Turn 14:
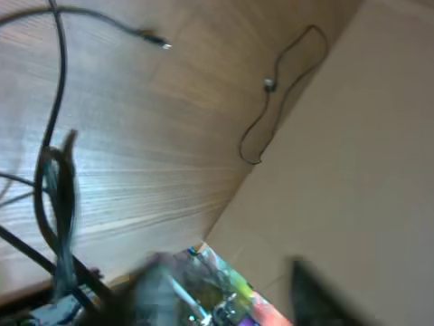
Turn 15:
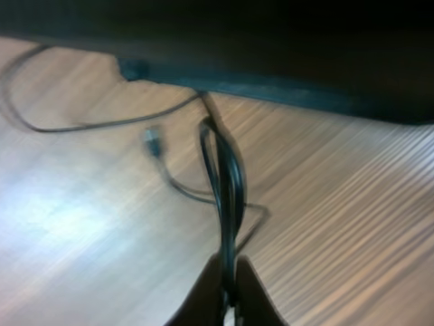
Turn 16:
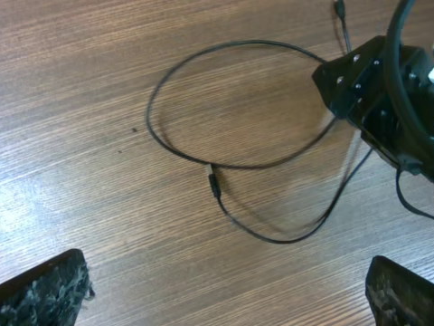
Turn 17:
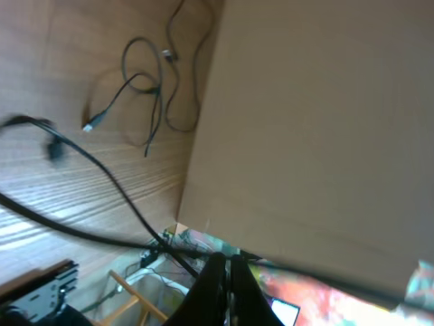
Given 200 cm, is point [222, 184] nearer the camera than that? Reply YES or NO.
YES
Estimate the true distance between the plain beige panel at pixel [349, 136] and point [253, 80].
28 cm
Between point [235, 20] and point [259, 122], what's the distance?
28 cm
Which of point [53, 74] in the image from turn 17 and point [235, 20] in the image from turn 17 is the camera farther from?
Point [235, 20] in the image from turn 17
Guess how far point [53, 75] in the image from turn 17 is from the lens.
43 cm
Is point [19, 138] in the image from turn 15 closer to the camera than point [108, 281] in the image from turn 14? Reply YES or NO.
YES
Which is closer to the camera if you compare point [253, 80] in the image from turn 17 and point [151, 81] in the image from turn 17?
Point [151, 81] in the image from turn 17
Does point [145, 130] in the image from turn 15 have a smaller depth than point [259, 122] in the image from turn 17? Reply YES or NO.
YES
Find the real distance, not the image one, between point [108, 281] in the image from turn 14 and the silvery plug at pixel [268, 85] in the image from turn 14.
50 cm
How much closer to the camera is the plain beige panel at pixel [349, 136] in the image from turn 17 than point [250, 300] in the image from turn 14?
167 cm
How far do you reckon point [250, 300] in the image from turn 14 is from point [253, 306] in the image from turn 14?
5 cm
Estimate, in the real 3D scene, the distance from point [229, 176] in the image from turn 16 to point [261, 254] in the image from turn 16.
9 cm
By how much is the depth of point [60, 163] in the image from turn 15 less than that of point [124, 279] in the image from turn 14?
33 cm
